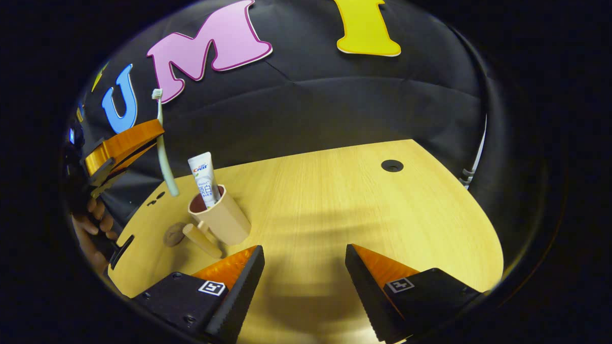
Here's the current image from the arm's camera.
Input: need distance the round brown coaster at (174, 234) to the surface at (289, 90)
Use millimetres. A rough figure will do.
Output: 486 mm
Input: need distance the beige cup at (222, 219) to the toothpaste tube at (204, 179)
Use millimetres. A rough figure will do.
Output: 80 mm
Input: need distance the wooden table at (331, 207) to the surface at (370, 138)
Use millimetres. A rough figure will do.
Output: 284 mm
